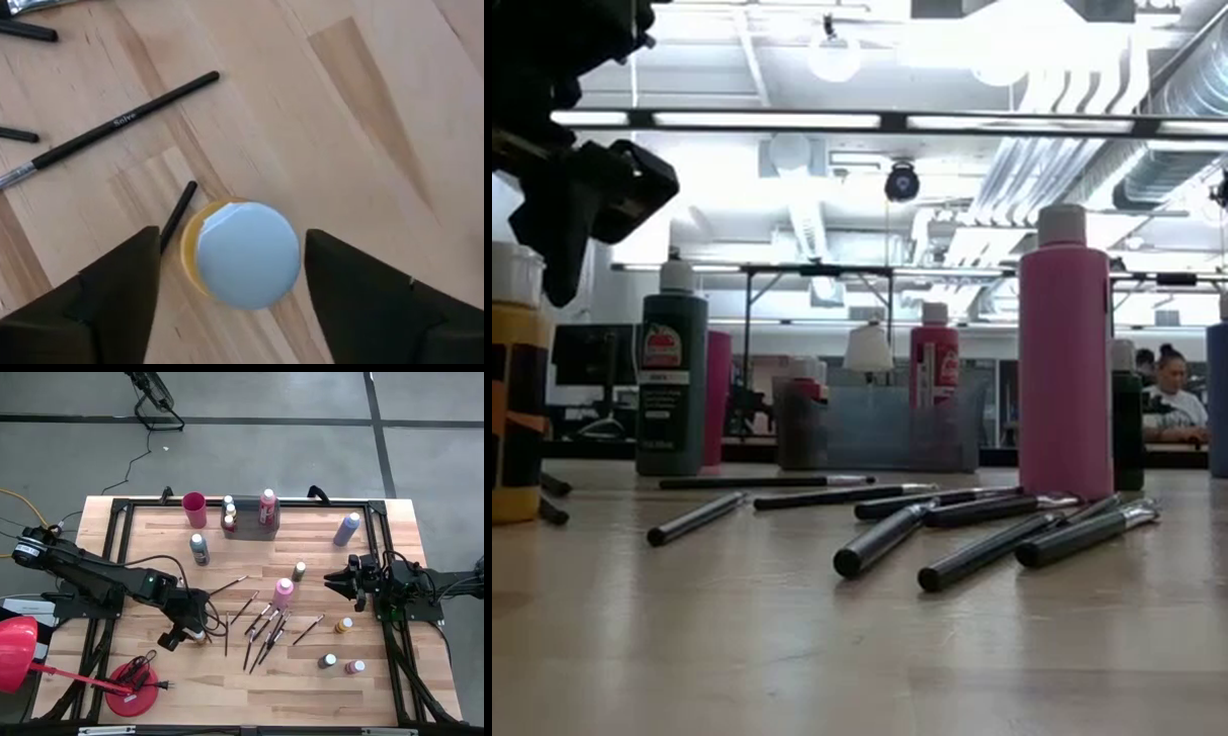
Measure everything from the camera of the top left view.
Question: How far away from the viewer does the white cap at x=246, y=254 sit? Report lengths in millimetres. Reply in plain English.
Answer: Approximately 96 millimeters.

